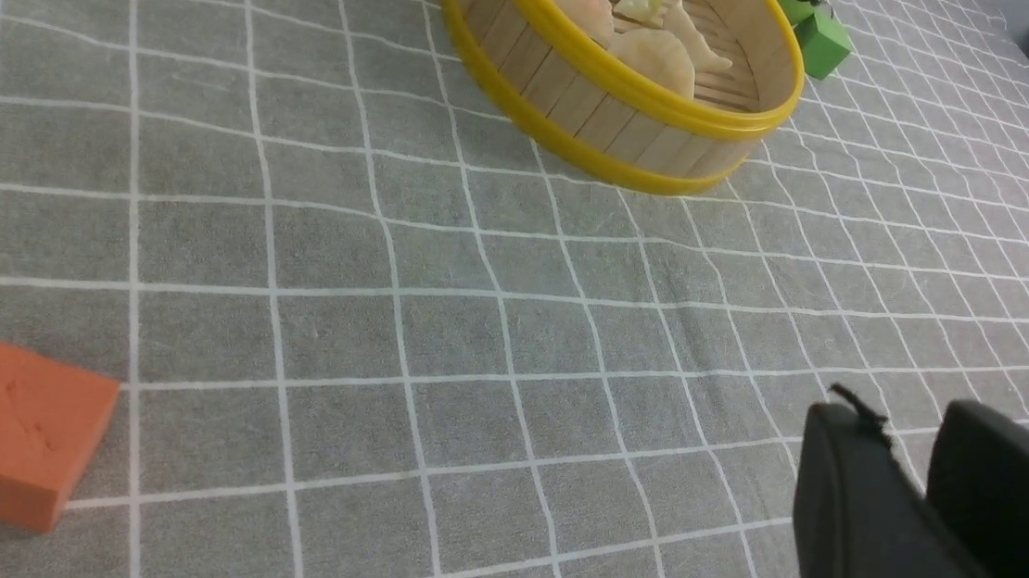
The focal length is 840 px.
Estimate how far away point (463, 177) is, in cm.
41.9
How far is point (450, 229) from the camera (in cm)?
39.7
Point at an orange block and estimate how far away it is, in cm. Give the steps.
Position in the image: (44, 400)
Endpoints: (0, 518), (53, 361)
Size in pixels = √((53 − 0)² + (518 − 361)²) = 166 px
Real size ≈ 4.6 cm
Distance = focal length × real size ÷ size in pixels = 840 × 4.6 ÷ 166 = 23.3 cm
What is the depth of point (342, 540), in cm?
29.0
